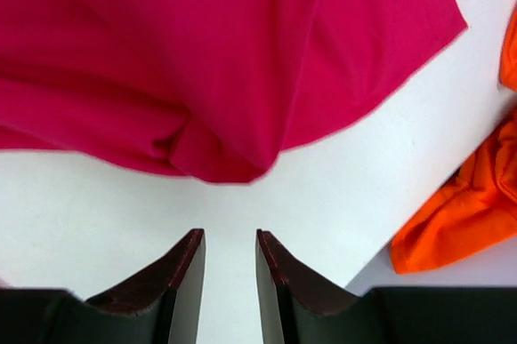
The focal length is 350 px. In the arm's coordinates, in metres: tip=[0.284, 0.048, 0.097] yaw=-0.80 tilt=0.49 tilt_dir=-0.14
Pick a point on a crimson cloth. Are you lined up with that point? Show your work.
Crimson cloth: at (197, 71)
Going straight down, the gripper lands at: (184, 154)
Offset right in the image ≈ 0.008 m
Offset up in the image ≈ 0.049 m
Image right, in the arm's axes = (cos(yaw), sin(yaw)) = (cos(-0.80), sin(-0.80)) = (0.697, -0.717)
Image up, in the arm's axes = (-sin(yaw), cos(yaw)) = (0.717, 0.697)
Move = offset right · image right + offset up · image up = 0.008 · (0.697, -0.717) + 0.049 · (0.717, 0.697) = (0.041, 0.028) m
Target = tip + move = (0.284, 0.048) + (0.041, 0.028) = (0.325, 0.076) m
Distance to move = √(0.041² + 0.028²) = 0.050 m
Lined up (within 0.02 m)? 0.050 ≥ 0.02, so no
